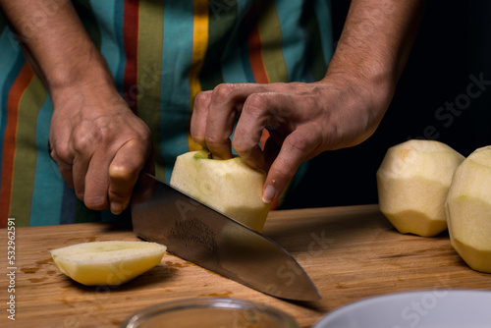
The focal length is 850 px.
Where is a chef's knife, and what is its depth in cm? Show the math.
Position in the image: (216, 241)
Endpoints: (134, 197), (318, 298)
Size in pixels = √((318 - 134)² + (298 - 197)²) = 210 px
Physical size ≈ 15.3 cm
Depth = focal length × physical size / size in pixels = 850 × 15.3 / 210 = 61.9 cm
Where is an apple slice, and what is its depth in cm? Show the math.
Position in the image: (107, 260)
Endpoints: (56, 264), (163, 255)
Size in pixels = √((163 - 56)² + (264 - 255)²) = 107 px
Physical size ≈ 7.4 cm
Depth = focal length × physical size / size in pixels = 850 × 7.4 / 107 = 58.8 cm
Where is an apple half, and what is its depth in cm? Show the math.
Position in the image: (223, 186)
Endpoints: (176, 161), (268, 210)
Size in pixels = √((268 - 176)² + (210 - 161)²) = 104 px
Physical size ≈ 7.9 cm
Depth = focal length × physical size / size in pixels = 850 × 7.9 / 104 = 64.6 cm
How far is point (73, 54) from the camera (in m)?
0.746
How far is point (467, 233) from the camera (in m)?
0.619
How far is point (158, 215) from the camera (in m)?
0.669
